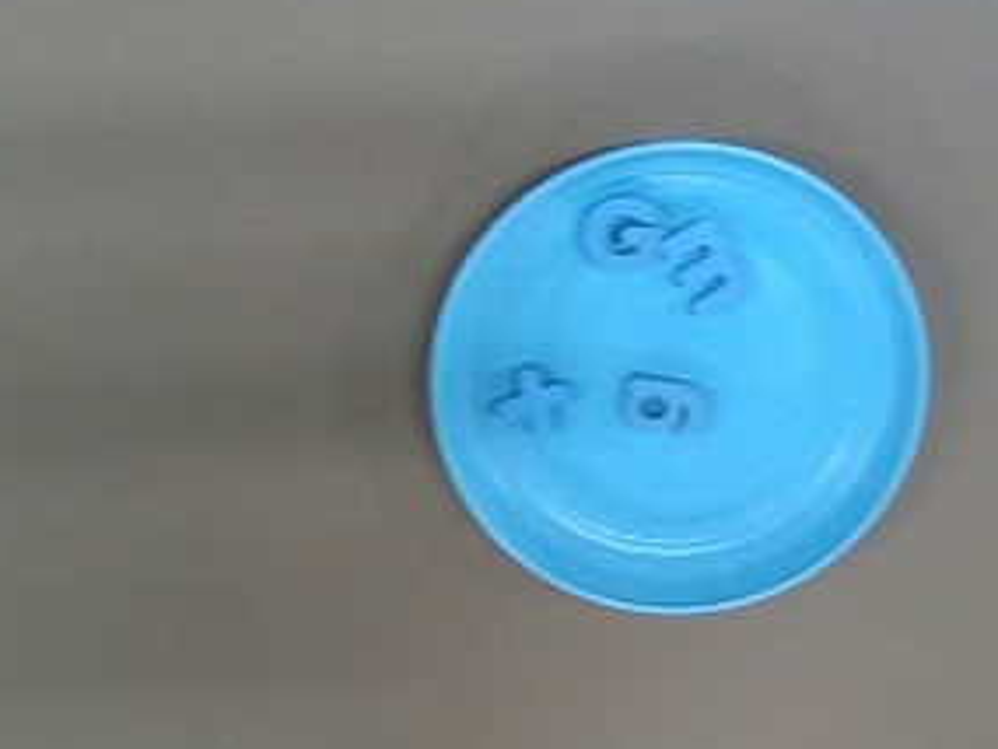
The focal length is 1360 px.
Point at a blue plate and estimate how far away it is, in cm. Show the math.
Location: (677, 348)
Opposite edges: (432, 378), (926, 378)
Span in pixels = 926 - 432 = 494 px
Real span: about 19.8 cm
Distance = focal length * real span / span in pixels = 1360 * 19.8 / 494 = 54.5 cm
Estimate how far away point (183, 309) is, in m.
0.55
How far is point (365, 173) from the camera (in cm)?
53.7
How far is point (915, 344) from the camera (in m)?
0.54
